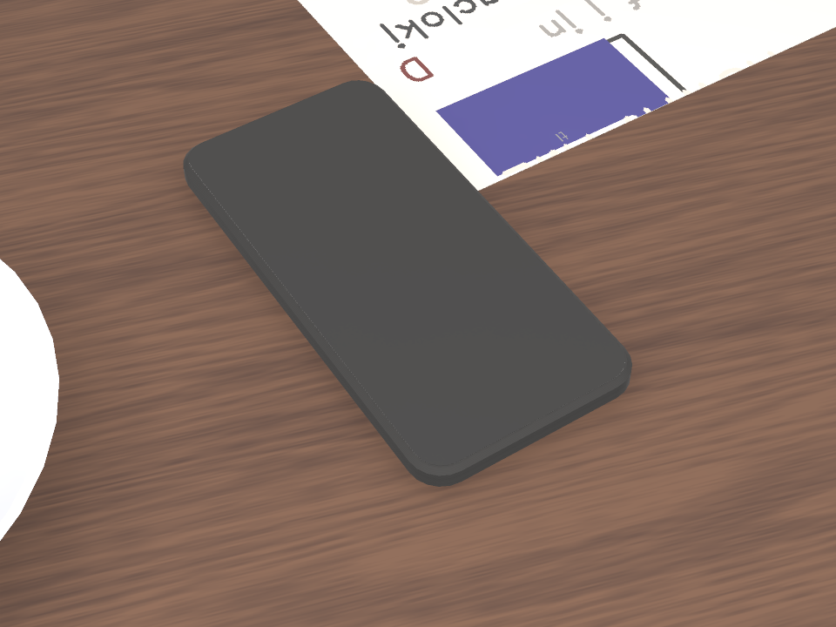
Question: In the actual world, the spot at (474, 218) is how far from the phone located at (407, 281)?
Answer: 3.2 centimeters

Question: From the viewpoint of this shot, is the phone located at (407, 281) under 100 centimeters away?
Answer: yes

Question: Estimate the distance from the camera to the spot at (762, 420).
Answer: 42.5 centimeters

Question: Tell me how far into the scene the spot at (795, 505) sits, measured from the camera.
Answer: 40.7 centimeters

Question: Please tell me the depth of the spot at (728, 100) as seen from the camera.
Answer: 50.8 centimeters

